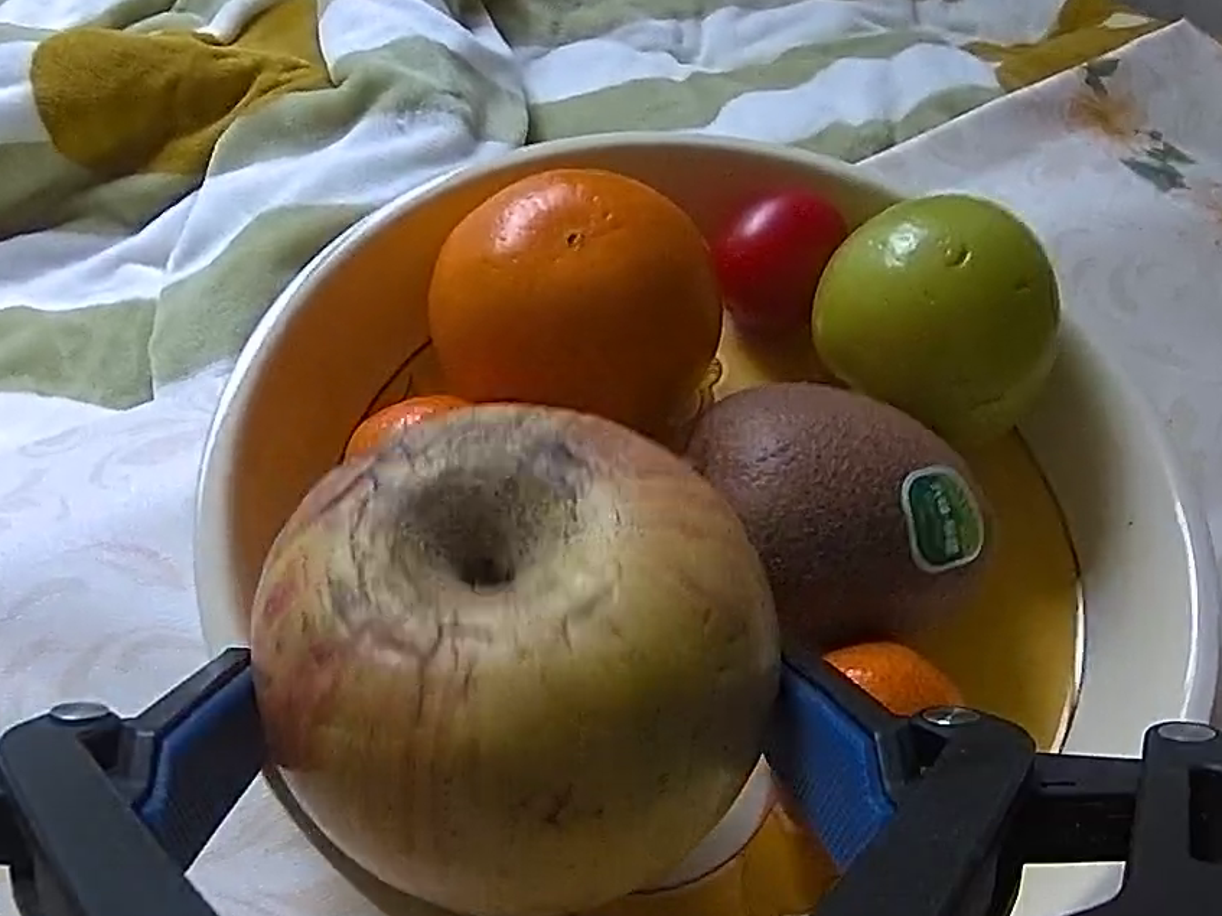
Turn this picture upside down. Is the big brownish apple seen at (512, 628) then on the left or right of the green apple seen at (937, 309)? right
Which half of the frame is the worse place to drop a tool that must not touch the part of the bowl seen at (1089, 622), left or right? right
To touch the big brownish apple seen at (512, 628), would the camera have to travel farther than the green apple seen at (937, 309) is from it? no
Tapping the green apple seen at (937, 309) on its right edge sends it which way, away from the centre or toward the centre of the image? toward the centre
